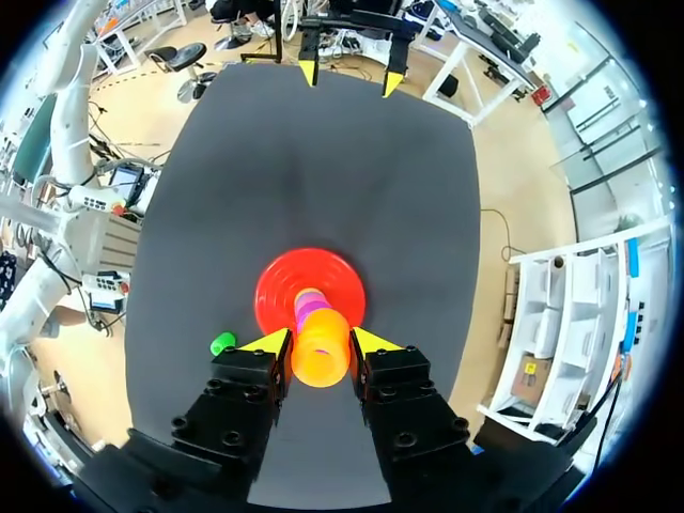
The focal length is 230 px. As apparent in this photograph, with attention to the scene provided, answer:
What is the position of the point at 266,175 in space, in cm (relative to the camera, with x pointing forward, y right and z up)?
(37.0, -10.9, 13.0)

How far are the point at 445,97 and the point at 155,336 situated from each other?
7.047 ft

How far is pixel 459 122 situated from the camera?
442 millimetres

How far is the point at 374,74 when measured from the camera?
1347 mm

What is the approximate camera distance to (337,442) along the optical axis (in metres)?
0.313

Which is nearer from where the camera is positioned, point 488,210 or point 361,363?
point 361,363

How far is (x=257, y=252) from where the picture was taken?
351 millimetres

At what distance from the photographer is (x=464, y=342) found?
0.361 meters

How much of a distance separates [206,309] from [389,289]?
308 millimetres

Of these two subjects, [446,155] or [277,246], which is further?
[446,155]

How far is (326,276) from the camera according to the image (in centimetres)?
33.6

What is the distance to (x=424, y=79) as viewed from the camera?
140.6cm

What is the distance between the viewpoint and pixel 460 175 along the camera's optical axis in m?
0.412

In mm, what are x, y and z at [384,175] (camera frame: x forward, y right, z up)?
(392, 101, 136)

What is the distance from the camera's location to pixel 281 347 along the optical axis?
0.095 m

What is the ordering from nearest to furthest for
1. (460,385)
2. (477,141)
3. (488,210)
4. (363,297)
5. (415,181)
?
(363,297) < (415,181) < (460,385) < (488,210) < (477,141)

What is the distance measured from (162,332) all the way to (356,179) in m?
0.456

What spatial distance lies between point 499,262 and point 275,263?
1457 mm

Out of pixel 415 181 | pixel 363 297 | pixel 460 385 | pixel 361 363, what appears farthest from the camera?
pixel 460 385

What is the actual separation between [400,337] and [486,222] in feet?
4.185

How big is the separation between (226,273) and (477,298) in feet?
4.370

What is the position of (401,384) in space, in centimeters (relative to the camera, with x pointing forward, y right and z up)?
(7.3, 2.8, -5.2)

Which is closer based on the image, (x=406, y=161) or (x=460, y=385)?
(x=406, y=161)
